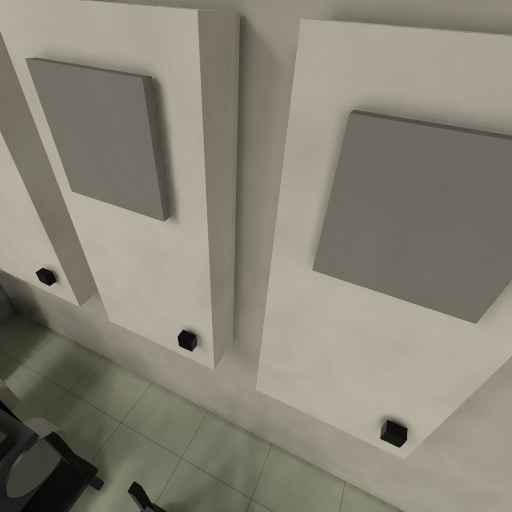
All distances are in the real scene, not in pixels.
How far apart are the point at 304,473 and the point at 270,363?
1521mm

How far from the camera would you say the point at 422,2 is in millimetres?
705

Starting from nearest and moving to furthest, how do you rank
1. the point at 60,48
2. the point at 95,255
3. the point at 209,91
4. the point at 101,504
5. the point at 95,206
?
the point at 209,91
the point at 60,48
the point at 95,206
the point at 95,255
the point at 101,504

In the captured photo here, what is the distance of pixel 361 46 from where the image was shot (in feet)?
2.013

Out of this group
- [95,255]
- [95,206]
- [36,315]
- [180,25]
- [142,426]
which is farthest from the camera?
[36,315]

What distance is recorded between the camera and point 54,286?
6.378 feet

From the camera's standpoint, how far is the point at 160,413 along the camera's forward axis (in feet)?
8.529

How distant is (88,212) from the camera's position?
4.368ft

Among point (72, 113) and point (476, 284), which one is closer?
point (476, 284)

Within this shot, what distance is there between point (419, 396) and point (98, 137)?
1440 mm

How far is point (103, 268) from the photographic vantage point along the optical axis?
5.095 feet

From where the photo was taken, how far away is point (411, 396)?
113.2cm

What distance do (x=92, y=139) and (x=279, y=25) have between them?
678 millimetres

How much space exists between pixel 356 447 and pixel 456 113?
2048mm

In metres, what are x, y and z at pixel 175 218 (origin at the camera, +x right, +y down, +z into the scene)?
(-0.298, -0.139, 1.123)

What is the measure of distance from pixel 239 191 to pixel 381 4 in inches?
27.64

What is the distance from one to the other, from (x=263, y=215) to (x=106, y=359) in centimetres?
256.5

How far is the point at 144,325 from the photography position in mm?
1723

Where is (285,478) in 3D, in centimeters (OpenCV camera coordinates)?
(22.3, 168.4, 229.2)

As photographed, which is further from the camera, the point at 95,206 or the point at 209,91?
the point at 95,206

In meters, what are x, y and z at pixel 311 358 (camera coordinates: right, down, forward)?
(0.230, 0.425, 1.255)

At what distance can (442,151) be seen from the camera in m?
0.614
